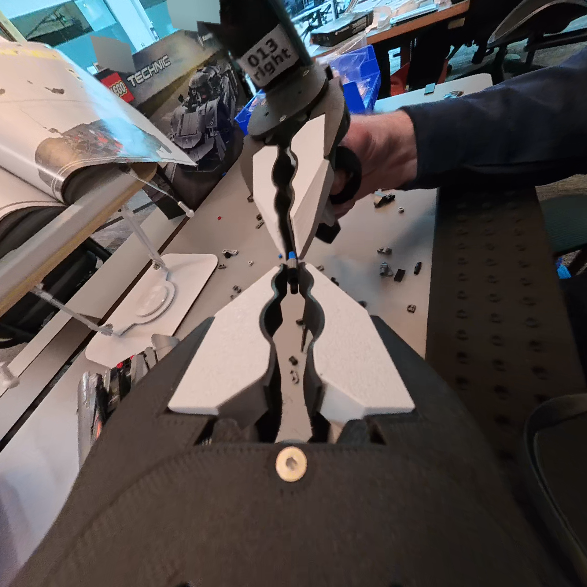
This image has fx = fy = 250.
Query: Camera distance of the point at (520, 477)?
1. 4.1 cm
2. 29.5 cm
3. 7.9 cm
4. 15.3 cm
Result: 4
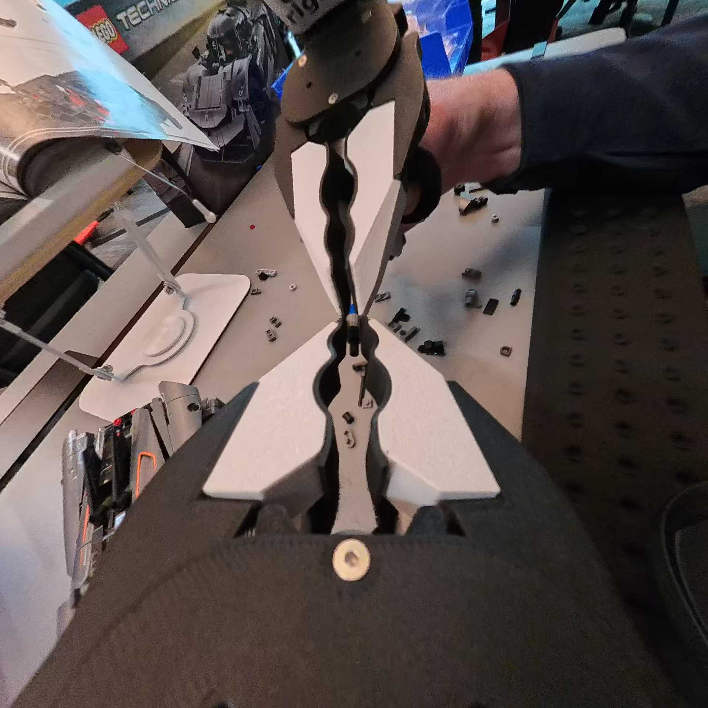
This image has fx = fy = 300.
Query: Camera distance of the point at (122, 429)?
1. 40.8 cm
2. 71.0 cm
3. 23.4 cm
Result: 3
